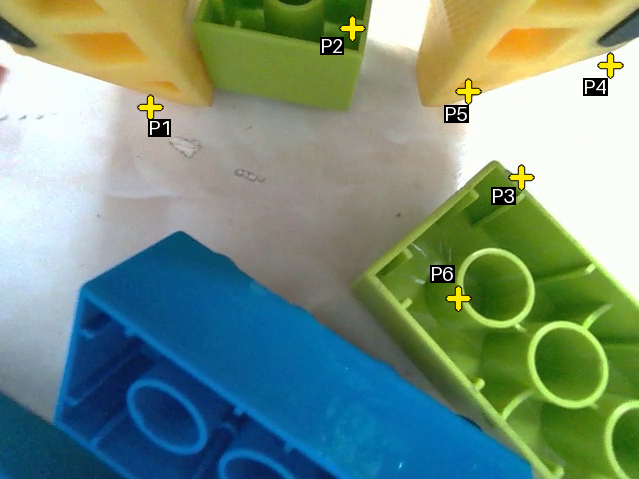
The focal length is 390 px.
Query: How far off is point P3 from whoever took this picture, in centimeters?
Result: Approximately 9.2 centimetres.
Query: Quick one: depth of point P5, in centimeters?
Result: Approximately 8.1 centimetres.
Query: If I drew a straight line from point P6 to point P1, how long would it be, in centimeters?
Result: Approximately 7.8 centimetres.
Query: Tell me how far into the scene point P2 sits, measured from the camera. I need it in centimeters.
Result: Approximately 7.7 centimetres.
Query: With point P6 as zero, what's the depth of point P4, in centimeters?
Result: Approximately 3.9 centimetres.
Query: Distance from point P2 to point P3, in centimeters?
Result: Approximately 5.1 centimetres.
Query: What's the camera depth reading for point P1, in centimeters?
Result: Approximately 9.0 centimetres.
